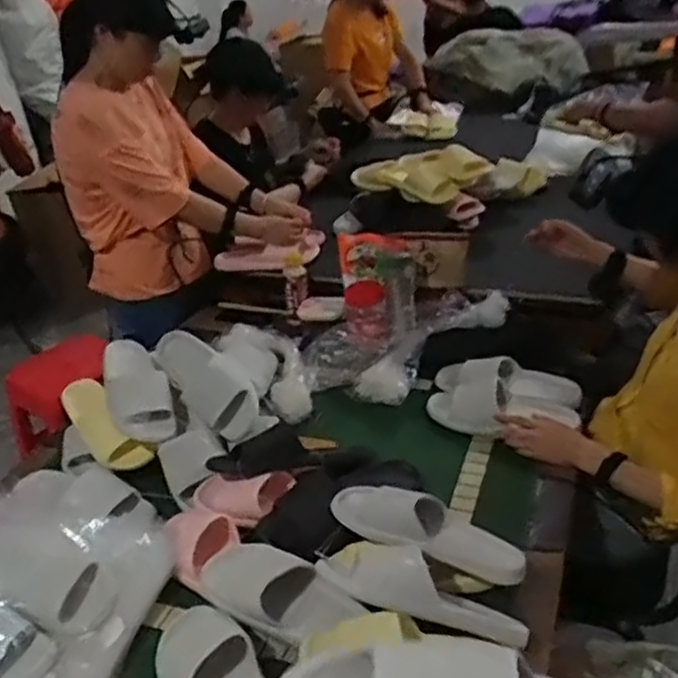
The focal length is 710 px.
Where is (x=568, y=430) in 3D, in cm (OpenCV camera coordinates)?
(43.6, 17.4, 134.3)

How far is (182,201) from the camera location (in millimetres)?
1843

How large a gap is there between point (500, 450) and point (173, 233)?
3.534 feet

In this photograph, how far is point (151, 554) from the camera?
1057mm

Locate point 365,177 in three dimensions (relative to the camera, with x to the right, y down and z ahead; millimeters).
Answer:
(87, -531, 2321)

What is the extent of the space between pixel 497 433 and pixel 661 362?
0.32m

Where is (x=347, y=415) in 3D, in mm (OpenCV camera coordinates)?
(18, 162, 1496)

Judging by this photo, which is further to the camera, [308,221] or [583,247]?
[308,221]

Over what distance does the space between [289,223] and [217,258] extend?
23.2cm

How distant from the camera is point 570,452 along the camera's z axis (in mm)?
1323

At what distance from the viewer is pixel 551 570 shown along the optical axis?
1052mm

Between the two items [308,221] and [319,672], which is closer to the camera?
[319,672]

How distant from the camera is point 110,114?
1689 mm

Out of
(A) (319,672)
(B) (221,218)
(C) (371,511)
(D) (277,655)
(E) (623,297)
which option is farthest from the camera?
(B) (221,218)

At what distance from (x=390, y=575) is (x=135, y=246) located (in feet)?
4.23

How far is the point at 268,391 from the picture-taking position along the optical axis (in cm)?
149.3

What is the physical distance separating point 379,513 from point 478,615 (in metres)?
0.20

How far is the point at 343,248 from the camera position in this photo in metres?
1.82

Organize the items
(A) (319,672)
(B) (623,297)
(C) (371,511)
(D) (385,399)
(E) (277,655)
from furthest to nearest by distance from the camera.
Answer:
(B) (623,297) → (D) (385,399) → (C) (371,511) → (E) (277,655) → (A) (319,672)

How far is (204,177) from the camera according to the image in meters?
2.09

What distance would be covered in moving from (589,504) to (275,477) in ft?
1.93

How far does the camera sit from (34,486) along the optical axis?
1258 mm

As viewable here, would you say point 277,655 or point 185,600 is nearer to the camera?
point 277,655
